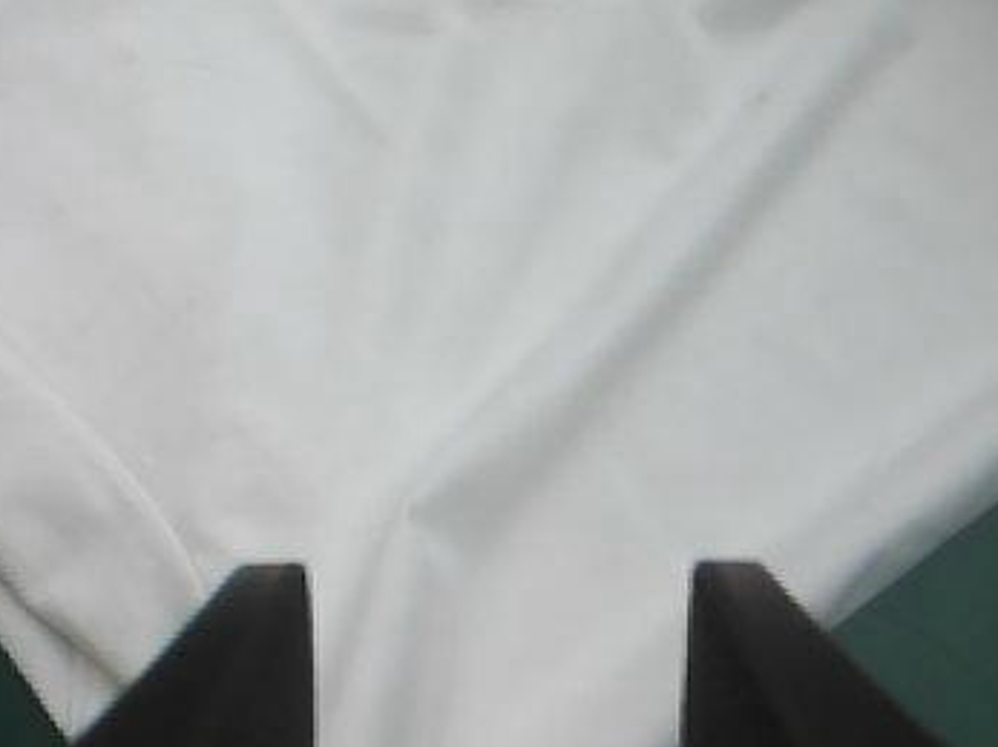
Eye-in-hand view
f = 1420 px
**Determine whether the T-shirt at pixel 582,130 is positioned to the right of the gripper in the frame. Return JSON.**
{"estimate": true}

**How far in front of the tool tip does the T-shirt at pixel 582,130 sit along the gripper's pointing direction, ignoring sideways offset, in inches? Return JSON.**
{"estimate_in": 11.9}

